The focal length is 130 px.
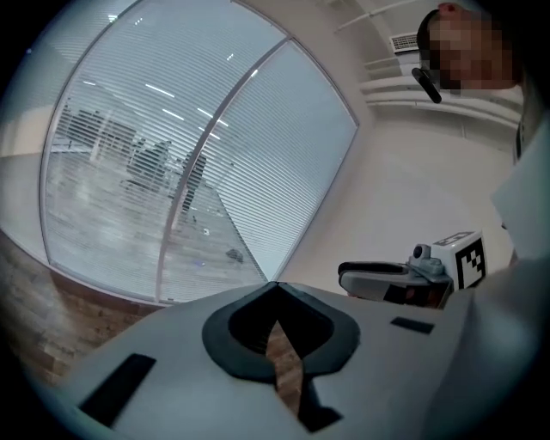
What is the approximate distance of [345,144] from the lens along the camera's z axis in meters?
1.15

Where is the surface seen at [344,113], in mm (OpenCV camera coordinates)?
(689, -1057, 995)

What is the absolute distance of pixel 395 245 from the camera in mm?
966

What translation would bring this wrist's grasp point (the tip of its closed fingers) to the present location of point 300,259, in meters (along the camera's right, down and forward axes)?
(0.284, 0.406, 1.344)

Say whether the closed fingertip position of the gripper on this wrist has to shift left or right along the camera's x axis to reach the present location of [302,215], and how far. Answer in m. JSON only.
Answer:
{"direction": "right", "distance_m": 0.247}

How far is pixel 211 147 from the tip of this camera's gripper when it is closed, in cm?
80.2

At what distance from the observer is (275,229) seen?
3.643ft

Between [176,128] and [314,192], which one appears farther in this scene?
[314,192]

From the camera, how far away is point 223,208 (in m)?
0.82

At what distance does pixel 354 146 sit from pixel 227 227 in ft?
5.10

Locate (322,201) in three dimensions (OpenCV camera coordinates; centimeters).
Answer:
(48.9, -18.6, 128.5)

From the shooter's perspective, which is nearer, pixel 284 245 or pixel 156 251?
pixel 156 251

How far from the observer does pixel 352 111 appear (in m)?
1.02

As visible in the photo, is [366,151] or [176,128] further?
[366,151]

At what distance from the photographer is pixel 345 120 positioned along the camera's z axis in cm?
103.2

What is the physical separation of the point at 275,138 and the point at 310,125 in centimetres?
35.4

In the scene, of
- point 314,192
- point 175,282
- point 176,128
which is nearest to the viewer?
point 176,128

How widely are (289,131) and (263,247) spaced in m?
0.95

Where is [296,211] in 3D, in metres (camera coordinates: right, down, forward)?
(0.188, -0.069, 1.157)

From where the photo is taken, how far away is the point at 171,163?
0.56 meters

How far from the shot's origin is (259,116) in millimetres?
698

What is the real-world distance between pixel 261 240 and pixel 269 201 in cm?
33.4

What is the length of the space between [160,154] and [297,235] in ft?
4.11

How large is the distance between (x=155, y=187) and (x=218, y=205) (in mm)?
392

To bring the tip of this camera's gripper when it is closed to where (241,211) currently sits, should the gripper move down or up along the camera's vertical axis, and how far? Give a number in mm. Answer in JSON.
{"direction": "up", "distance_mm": 107}

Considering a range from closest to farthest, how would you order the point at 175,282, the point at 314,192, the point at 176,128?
1. the point at 176,128
2. the point at 175,282
3. the point at 314,192

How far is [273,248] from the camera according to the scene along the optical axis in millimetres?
1187
